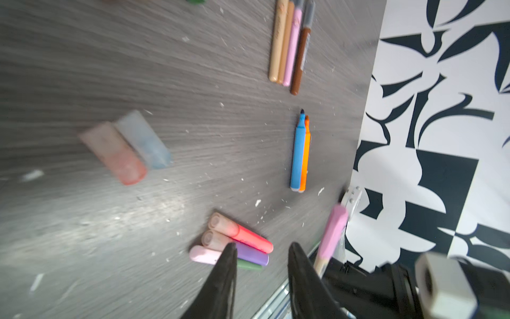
**Question:** Where is the orange pen seen at (307, 121) vertically relative to where my hand is pointing, in the wrist camera image? Report lengths in centimeters.
**Answer:** 0.3 centimeters up

**Question:** Where is the purple pen seen at (298, 11) vertically relative to where my hand is pointing, in the wrist camera image? Report lengths in centimeters.
**Answer:** 13.2 centimeters up

**Question:** How far across, left or right, is the purple pen seen at (298, 11) from the jaws? Report lengths in centimeters.
**Answer:** 4.6 centimeters to the right

